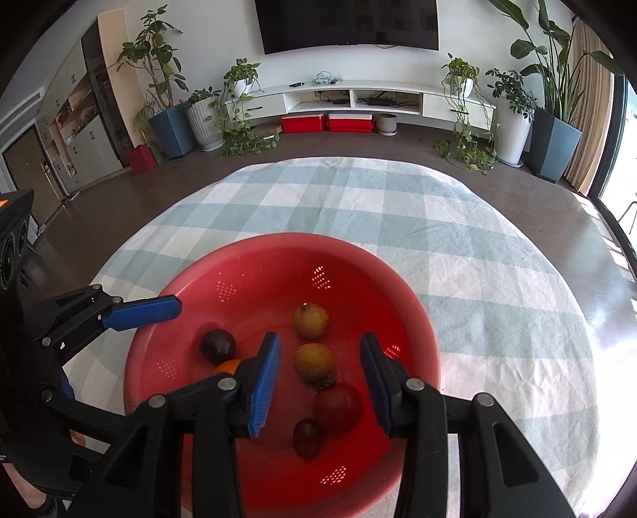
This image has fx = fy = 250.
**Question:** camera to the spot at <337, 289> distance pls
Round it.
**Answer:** 18 centimetres

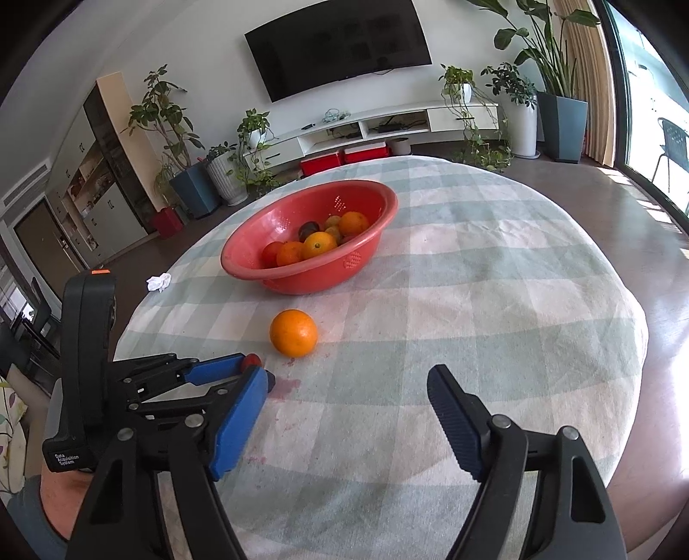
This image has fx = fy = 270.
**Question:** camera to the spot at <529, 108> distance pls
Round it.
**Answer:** 113 centimetres

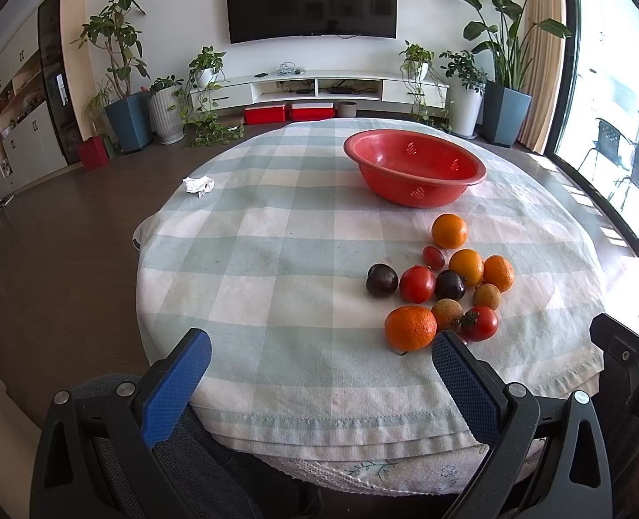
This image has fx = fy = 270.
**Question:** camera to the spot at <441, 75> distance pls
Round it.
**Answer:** 170 centimetres

